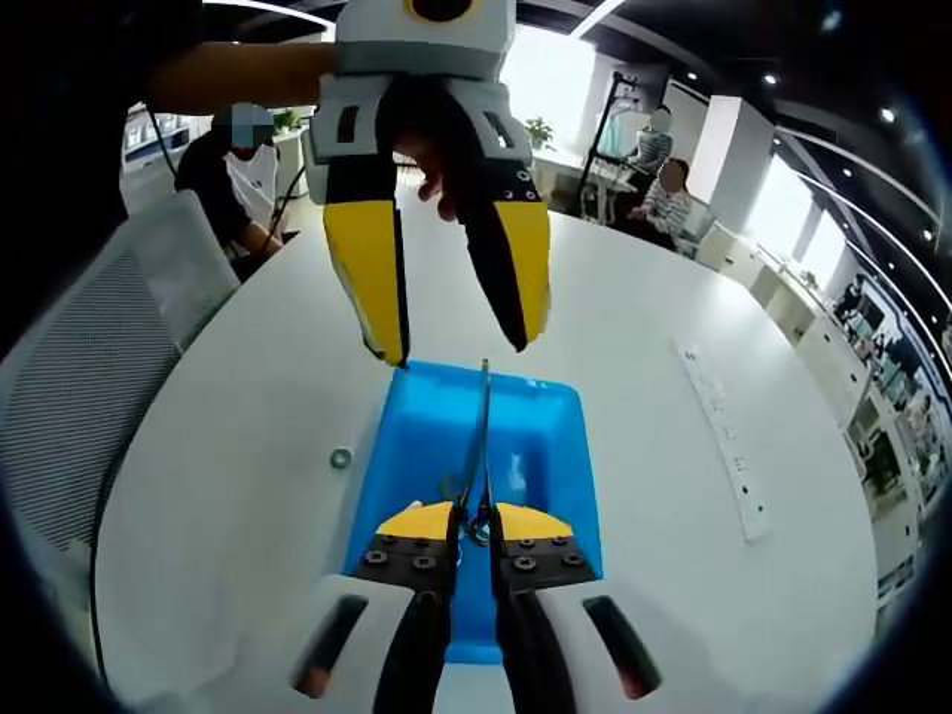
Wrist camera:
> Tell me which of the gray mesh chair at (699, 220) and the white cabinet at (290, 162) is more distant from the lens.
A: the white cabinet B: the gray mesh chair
A
